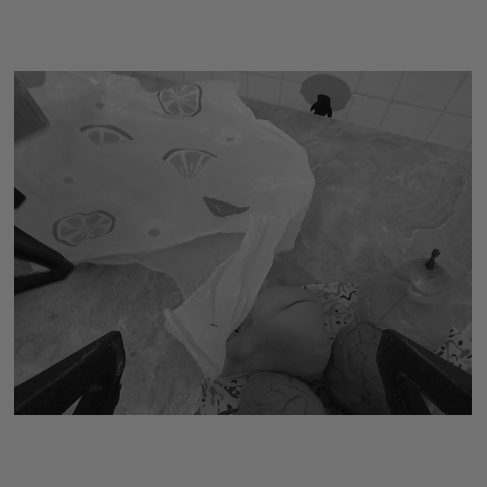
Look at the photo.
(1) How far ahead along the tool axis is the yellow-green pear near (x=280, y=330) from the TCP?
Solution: approximately 7.1 cm
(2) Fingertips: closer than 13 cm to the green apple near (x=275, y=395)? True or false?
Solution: true
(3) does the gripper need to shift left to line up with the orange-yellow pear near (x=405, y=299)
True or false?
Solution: false
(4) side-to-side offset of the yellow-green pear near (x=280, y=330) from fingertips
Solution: right by 2.0 cm
